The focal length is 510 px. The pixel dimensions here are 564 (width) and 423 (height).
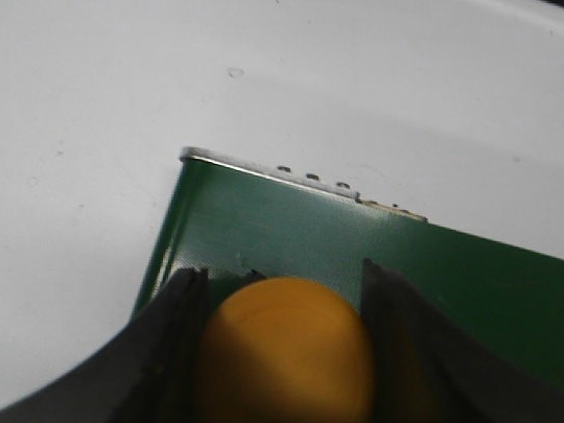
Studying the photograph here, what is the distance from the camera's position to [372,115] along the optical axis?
0.308 meters

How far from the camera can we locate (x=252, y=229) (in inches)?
8.56

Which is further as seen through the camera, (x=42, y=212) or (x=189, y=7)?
(x=189, y=7)

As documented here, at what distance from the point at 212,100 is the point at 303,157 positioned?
0.063 metres

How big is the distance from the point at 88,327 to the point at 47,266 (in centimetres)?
3.8

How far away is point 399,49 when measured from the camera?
31.8 cm

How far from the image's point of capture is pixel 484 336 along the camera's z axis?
8.75 inches

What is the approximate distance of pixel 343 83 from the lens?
0.309 m

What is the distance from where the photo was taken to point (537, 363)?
0.223 metres

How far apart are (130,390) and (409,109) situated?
27.3cm

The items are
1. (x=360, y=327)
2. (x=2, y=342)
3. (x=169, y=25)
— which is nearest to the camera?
(x=360, y=327)

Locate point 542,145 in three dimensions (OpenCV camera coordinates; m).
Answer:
(0.161, -0.041, 0.318)

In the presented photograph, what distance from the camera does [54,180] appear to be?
0.277 meters

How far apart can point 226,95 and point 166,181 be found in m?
0.062

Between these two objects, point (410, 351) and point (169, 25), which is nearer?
point (410, 351)

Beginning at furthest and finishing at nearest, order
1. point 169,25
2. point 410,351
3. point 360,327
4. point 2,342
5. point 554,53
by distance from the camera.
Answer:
point 554,53 → point 169,25 → point 2,342 → point 360,327 → point 410,351

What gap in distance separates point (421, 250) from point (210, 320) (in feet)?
0.437

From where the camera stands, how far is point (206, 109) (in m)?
0.296

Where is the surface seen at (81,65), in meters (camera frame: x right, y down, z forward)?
(-0.114, -0.084, 0.291)

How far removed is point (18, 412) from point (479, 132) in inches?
11.85

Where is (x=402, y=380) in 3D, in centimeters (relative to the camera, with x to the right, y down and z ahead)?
(2.2, 3.1, 9.5)

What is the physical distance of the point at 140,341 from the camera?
0.087 metres

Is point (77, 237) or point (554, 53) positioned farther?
point (554, 53)
